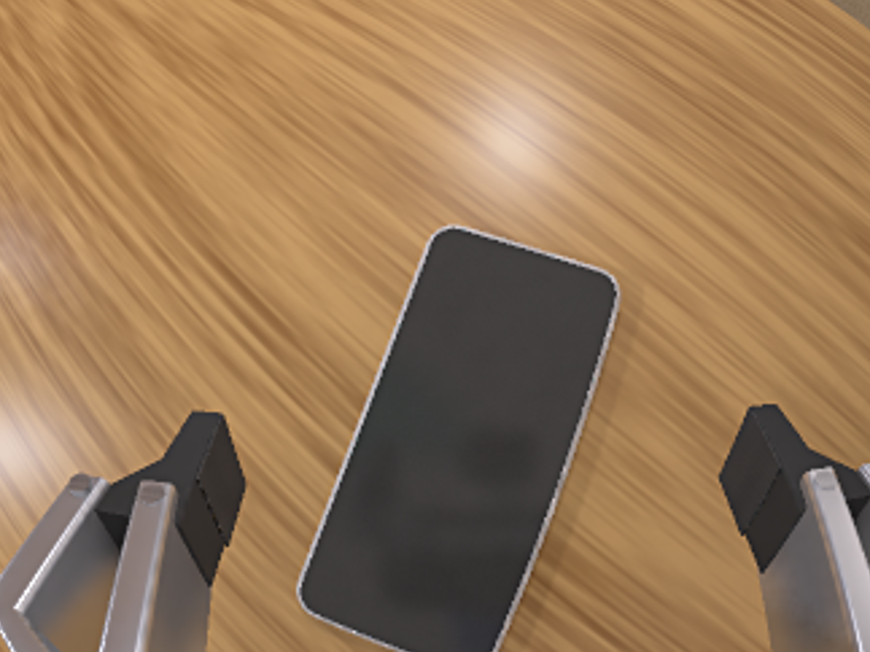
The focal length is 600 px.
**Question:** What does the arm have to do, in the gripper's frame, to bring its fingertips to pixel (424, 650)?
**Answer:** left by 1.3 cm, down by 11.2 cm, forward by 0.6 cm

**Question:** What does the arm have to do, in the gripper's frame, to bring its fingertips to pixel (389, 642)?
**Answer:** left by 2.6 cm, down by 11.1 cm, forward by 0.8 cm

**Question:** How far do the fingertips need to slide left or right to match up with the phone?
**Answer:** left by 0.2 cm

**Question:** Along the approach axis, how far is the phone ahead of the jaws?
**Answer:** approximately 5.9 cm

